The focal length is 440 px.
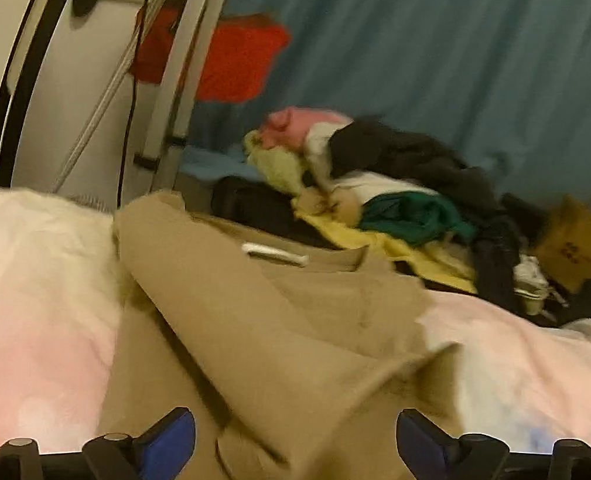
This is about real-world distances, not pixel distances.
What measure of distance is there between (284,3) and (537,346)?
1102 millimetres

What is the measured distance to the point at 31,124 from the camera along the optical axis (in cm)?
121.6

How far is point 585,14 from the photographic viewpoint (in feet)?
3.799

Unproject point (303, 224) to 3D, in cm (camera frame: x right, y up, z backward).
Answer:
(1.6, 3.3, -93.7)

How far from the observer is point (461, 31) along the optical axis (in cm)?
120.5

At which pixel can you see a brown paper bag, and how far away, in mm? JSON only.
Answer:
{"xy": [578, 246], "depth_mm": 1295}

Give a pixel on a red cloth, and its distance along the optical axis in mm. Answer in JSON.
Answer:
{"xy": [236, 55], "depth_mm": 867}

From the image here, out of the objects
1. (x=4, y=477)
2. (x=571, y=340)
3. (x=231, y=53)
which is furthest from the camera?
(x=231, y=53)

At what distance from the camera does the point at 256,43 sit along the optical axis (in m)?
0.856

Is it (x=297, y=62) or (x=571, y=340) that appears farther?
(x=297, y=62)

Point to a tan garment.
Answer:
(271, 331)

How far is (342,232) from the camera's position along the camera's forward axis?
93.8cm

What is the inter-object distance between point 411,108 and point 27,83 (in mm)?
1087

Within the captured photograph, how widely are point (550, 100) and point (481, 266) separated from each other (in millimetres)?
772

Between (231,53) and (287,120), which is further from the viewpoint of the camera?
(287,120)

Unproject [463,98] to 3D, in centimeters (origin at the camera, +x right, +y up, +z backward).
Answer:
(54.5, 48.7, -132.1)

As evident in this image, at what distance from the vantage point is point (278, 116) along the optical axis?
107.5 centimetres

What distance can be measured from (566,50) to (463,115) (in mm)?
491

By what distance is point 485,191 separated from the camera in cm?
103.8

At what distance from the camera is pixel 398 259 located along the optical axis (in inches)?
36.95
